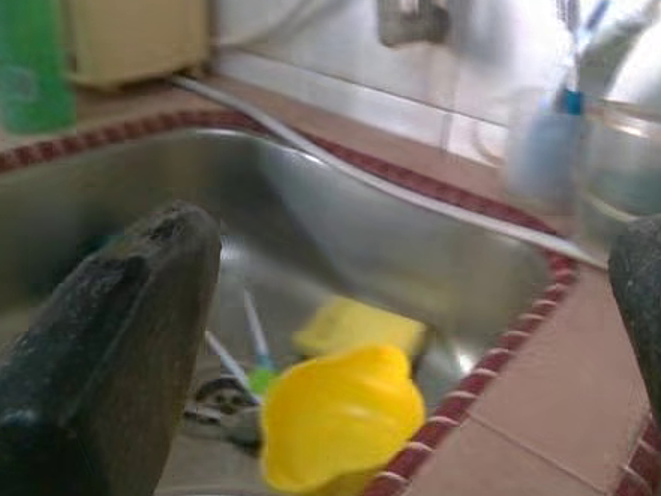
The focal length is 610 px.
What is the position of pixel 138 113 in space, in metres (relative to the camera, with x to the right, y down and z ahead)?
(-0.179, -0.128, 0.568)

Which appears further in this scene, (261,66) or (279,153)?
(261,66)

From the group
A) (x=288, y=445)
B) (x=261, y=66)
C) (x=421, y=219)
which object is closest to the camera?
(x=288, y=445)

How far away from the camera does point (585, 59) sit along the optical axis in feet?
1.168

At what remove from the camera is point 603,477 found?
24.0cm

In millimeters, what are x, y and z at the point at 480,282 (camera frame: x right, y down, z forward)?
(112, 25, 446)

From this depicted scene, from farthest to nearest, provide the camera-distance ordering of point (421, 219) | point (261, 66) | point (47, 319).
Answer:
point (261, 66) → point (421, 219) → point (47, 319)

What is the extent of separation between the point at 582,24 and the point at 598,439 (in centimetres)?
23.3

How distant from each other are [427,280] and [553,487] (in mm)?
263

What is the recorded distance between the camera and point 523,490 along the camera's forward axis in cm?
23.4

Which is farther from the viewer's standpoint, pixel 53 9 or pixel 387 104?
pixel 387 104

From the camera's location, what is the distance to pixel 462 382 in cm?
28.7

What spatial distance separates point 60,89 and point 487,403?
1.409 feet

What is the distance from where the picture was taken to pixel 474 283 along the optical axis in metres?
0.452

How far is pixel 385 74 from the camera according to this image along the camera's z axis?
54.6 cm

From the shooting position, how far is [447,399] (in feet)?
0.911

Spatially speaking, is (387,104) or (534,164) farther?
(387,104)

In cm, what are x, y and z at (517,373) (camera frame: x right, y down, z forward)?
(9.0, 6.0, 28.9)

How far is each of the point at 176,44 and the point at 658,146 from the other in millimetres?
482

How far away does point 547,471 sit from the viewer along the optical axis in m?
0.241

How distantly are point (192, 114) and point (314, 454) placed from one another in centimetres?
34.8

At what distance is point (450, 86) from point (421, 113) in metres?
0.039

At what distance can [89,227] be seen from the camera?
53.8 cm
